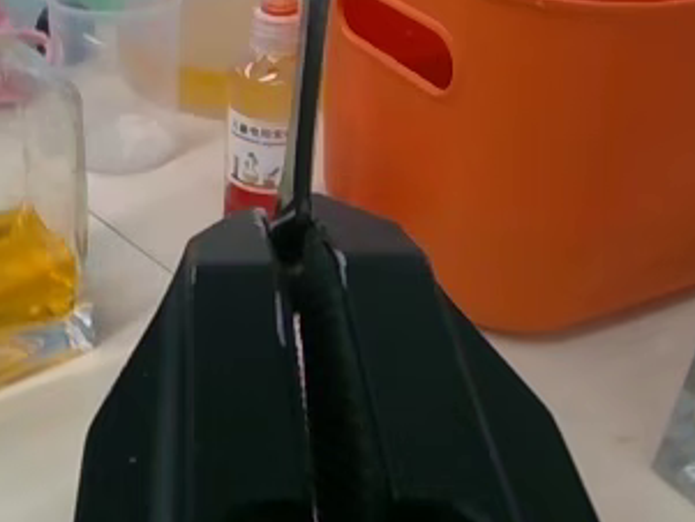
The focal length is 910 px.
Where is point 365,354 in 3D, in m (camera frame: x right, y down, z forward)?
(0.001, 0.007, 0.069)

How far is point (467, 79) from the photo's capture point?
32.8 centimetres

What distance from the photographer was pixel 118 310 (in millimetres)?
377

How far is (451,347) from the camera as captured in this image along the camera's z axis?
0.237 ft

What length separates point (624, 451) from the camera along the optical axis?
1.152 ft

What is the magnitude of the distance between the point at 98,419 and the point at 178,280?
0.013 meters

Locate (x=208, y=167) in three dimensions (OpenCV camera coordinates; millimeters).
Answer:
(-75, -50, 479)

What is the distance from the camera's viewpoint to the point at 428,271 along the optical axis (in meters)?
0.078

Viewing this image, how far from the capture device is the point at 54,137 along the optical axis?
295mm

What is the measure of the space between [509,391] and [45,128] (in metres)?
0.253

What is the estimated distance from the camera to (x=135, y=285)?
1.288 feet

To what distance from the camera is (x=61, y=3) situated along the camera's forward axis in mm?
449

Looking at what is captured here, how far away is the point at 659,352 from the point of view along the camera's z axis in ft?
1.303

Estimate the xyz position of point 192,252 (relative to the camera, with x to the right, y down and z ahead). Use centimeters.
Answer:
(-1.3, -0.1, 7.8)

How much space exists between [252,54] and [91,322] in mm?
127

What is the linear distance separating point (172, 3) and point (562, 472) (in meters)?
0.408

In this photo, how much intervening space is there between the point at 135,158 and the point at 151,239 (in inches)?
2.47
